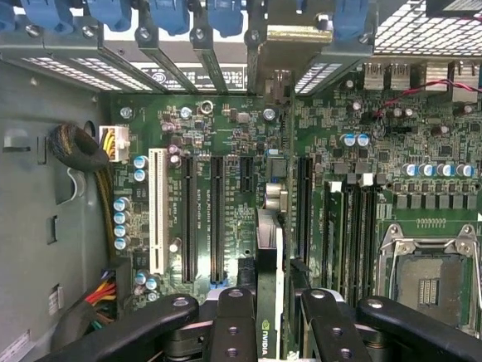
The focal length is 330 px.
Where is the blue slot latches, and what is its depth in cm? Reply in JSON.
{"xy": [169, 0], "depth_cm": 10.4}
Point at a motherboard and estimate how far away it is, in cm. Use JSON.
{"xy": [222, 121], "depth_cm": 23.1}
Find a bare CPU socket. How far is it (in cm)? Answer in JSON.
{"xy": [426, 280], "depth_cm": 24.0}
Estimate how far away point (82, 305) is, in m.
0.184
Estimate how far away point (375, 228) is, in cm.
23.6
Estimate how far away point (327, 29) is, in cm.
11.5
